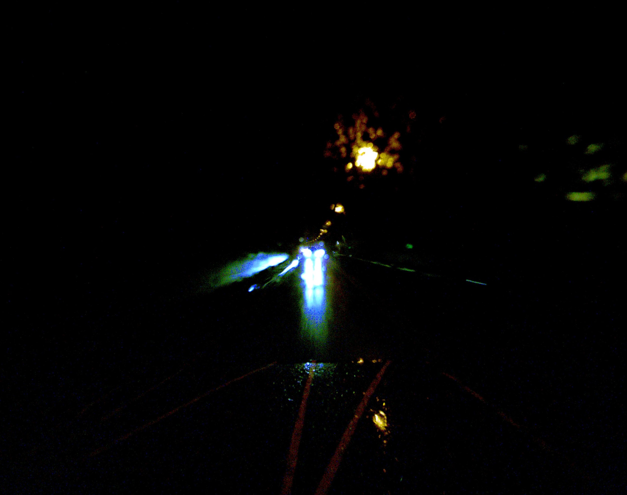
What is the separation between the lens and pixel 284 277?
12497 millimetres

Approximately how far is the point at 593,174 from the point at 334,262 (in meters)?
16.9

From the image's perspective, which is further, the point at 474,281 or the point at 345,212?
the point at 345,212

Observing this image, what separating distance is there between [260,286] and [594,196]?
404 inches

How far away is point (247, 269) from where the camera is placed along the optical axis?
11.2 metres

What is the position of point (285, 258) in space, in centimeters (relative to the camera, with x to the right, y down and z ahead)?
(-331, 104, 2515)

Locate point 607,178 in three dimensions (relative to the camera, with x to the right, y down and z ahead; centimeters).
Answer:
(615, -151, 463)

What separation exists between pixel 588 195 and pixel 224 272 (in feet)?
35.7

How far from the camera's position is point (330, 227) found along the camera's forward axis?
40626mm

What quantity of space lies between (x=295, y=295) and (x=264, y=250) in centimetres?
832

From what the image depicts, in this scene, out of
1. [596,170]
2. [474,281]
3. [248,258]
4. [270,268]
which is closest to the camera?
[596,170]

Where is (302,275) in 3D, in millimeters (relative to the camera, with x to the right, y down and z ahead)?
(-755, 1548, 13095)

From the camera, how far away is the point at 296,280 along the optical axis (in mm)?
11279

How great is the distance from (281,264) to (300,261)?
22.4ft

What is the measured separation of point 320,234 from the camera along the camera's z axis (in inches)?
2481

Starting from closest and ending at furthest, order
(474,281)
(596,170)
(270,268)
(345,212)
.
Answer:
1. (596,170)
2. (474,281)
3. (270,268)
4. (345,212)

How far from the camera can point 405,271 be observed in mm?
12872

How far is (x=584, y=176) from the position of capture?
550 cm

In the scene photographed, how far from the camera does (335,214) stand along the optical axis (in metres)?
23.7

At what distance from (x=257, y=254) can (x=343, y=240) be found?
129ft

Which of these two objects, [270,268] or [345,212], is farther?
[345,212]

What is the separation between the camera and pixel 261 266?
46.4 ft
